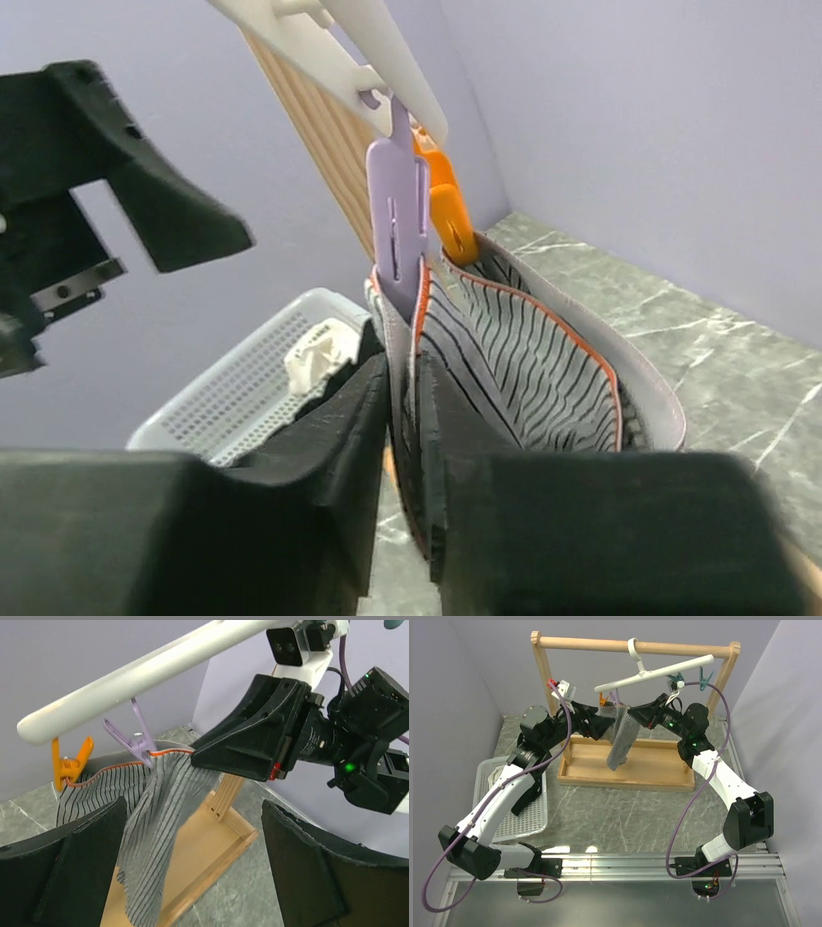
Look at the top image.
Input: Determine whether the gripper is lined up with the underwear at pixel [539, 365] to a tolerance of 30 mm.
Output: no
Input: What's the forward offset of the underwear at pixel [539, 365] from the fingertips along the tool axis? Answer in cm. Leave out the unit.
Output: 2.2
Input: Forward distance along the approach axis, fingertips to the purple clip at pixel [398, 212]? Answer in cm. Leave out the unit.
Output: 4.3
